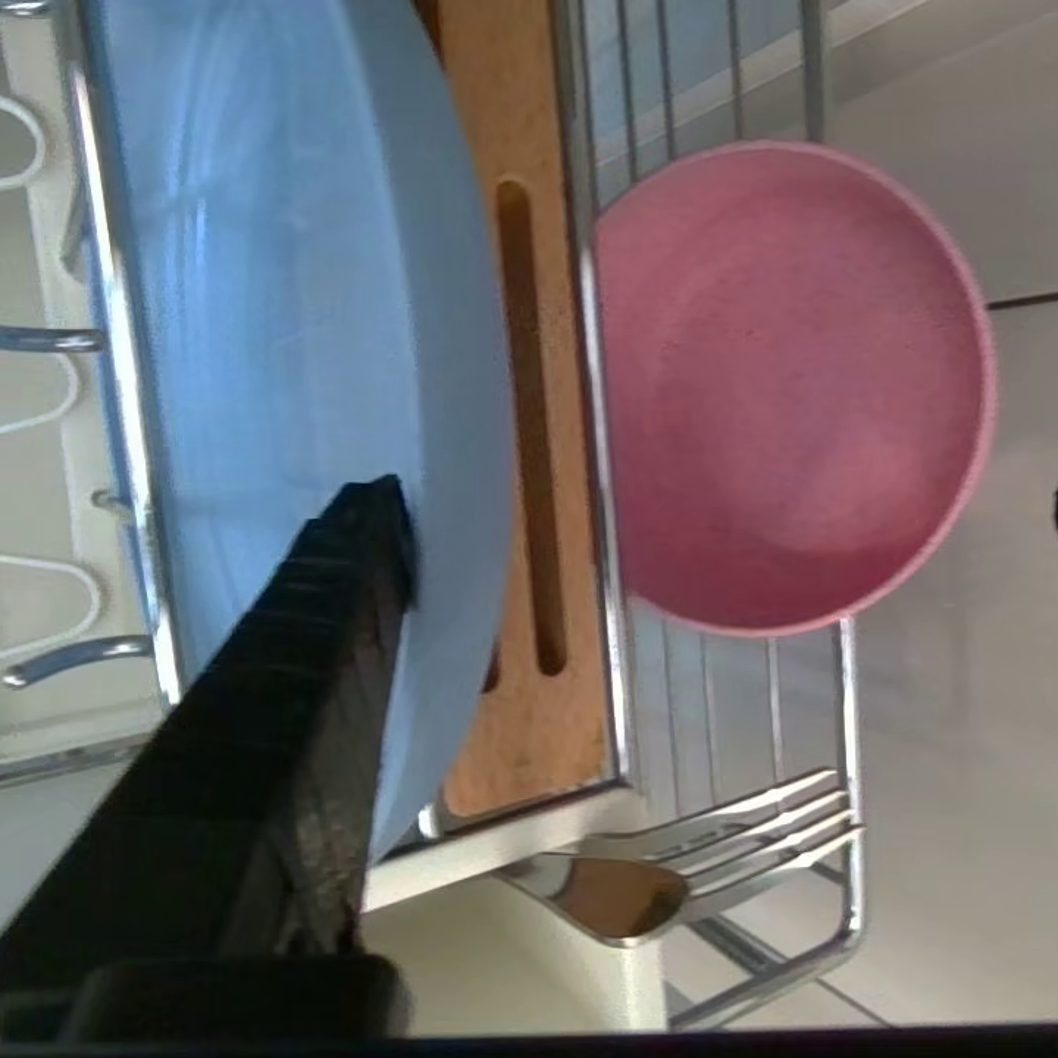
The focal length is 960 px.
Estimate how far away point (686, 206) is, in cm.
26.6
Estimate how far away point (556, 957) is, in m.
0.259
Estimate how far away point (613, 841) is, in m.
0.247
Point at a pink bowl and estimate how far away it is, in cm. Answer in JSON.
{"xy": [795, 321], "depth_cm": 26.8}
